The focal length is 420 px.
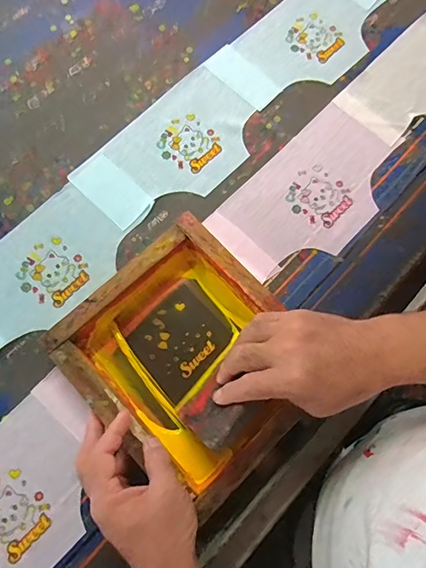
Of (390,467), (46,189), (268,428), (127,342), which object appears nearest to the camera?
(390,467)

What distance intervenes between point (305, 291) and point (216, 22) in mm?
441

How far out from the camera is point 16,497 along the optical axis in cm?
45.8

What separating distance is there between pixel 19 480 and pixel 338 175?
0.539 meters

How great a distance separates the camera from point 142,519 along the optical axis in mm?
365

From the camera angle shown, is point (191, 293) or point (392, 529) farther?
point (191, 293)

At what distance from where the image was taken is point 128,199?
0.555m

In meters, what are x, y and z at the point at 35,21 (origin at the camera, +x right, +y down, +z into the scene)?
(-0.269, -0.399, 0.642)

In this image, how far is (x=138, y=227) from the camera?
0.546m

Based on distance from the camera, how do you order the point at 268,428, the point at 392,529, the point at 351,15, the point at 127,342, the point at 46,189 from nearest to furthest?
1. the point at 392,529
2. the point at 268,428
3. the point at 127,342
4. the point at 46,189
5. the point at 351,15

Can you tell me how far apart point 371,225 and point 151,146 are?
316 mm

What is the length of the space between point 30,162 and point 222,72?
0.301 metres

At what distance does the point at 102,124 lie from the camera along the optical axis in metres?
0.587

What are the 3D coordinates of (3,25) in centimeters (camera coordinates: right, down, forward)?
(-31.6, -39.0, 63.8)

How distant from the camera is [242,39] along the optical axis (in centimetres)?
63.0

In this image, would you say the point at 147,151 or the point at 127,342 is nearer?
the point at 127,342

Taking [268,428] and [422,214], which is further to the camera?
[422,214]

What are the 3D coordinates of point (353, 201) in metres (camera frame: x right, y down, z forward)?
(0.188, -0.110, 0.565)

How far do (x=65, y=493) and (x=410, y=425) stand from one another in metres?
0.371

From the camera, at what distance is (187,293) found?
20.52 inches

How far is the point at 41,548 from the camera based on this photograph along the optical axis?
0.446 m

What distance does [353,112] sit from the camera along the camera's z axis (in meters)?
0.604

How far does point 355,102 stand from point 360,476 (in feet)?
1.617
